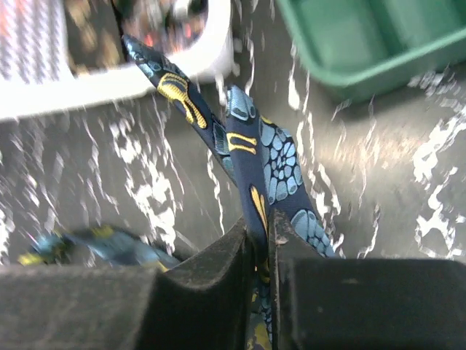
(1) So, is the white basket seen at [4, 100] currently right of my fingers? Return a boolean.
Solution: false
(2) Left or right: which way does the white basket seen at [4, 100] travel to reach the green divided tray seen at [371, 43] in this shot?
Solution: right
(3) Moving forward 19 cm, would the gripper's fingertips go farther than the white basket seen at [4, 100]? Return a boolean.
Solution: true
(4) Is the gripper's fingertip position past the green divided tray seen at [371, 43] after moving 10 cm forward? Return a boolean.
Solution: false
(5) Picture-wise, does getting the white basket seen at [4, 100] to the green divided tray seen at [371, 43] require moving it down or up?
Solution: up
